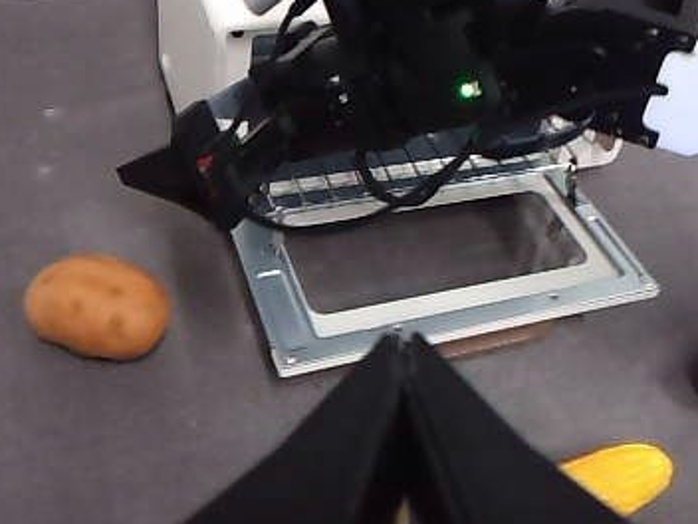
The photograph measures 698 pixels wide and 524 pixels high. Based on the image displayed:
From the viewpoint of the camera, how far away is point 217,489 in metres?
0.568

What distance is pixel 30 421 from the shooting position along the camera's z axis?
584 mm

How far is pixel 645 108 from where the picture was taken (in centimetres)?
40.2

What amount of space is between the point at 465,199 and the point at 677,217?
8.07 inches

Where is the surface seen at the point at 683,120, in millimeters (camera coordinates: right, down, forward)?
(151, -64, 396)

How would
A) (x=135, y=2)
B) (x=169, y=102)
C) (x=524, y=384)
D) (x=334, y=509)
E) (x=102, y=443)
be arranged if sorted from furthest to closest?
(x=135, y=2) → (x=169, y=102) → (x=524, y=384) → (x=102, y=443) → (x=334, y=509)

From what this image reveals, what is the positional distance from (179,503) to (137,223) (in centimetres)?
23.4

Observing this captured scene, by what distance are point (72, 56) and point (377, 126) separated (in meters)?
0.480

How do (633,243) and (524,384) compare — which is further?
(633,243)

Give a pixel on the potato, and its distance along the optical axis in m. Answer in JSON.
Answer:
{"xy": [100, 304], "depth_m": 0.584}

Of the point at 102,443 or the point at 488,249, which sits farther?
the point at 488,249

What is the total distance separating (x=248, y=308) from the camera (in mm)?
662

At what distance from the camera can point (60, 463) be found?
0.568 metres

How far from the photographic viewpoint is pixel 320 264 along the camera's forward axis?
0.696 m

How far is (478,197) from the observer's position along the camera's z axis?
71.8 centimetres

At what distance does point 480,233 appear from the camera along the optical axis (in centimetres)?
73.7

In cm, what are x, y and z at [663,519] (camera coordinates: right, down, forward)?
(20.1, 16.4, 58.5)

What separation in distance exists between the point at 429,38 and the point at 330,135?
0.082 m
